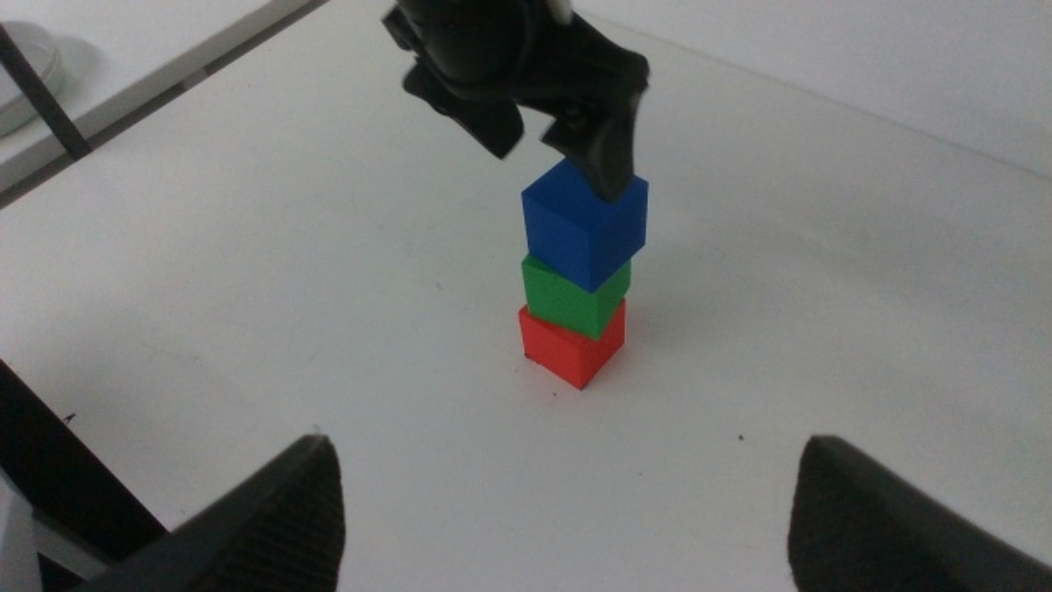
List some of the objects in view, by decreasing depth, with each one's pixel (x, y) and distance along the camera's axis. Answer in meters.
red cube: [574, 357], 0.469 m
green cube: [553, 298], 0.446 m
blue cube: [585, 239], 0.384 m

